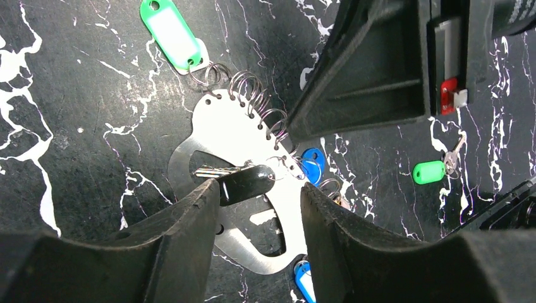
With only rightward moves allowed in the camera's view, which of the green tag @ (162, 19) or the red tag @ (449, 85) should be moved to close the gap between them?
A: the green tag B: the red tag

A: the green tag

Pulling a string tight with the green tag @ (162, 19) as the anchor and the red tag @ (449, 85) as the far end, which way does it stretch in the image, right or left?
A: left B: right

B: right

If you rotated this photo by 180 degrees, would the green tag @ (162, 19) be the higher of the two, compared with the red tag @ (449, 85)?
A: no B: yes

A: no

